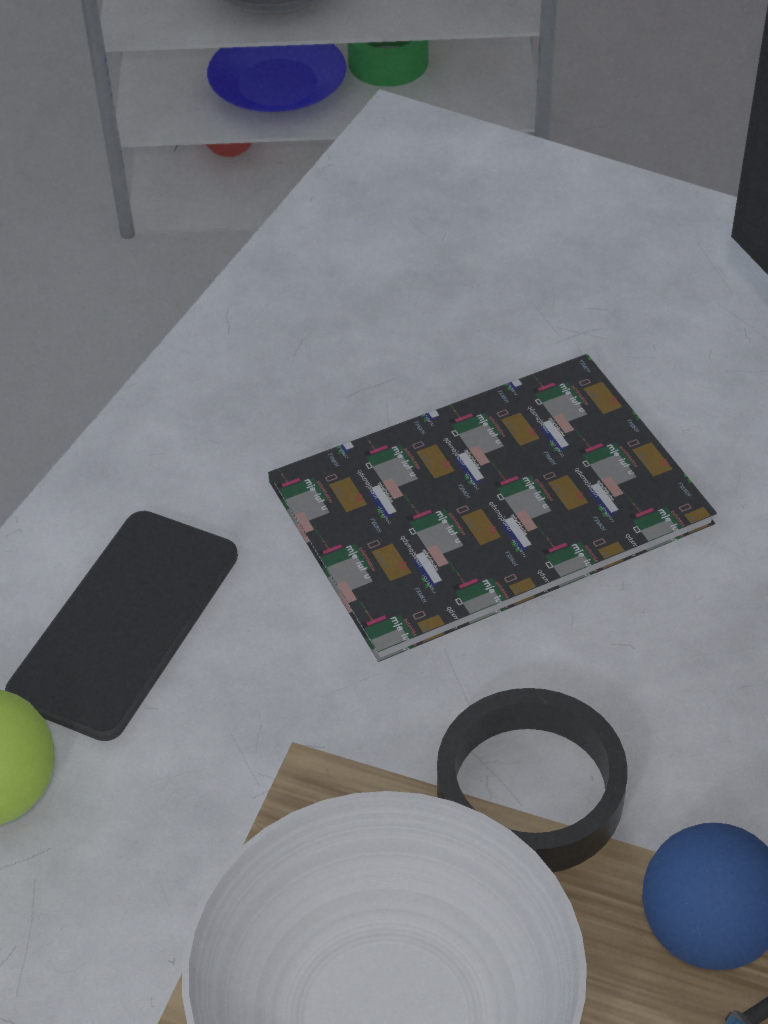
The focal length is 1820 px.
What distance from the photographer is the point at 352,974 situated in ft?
2.796

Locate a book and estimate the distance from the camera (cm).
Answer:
(487,504), 103.3 cm

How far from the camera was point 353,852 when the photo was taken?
34.09 inches

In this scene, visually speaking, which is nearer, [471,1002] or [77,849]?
[471,1002]

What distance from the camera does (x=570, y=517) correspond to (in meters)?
1.026

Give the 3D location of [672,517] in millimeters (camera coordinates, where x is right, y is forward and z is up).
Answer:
(162, 1024, -3)

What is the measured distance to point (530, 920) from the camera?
838 millimetres

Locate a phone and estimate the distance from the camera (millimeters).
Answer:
(123,624), 985 millimeters

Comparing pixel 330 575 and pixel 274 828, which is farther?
pixel 330 575

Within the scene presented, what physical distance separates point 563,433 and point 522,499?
57mm

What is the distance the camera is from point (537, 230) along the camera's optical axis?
120.2 centimetres

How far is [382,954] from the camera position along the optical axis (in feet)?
2.816

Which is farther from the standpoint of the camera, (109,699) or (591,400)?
(591,400)

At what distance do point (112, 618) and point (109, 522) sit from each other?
0.077m

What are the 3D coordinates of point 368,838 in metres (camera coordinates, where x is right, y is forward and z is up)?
(-0.007, 0.865, -0.155)

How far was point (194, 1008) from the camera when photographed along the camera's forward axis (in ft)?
2.596

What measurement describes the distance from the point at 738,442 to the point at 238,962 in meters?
0.440

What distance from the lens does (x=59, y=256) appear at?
2404 mm

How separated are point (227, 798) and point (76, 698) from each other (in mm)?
100
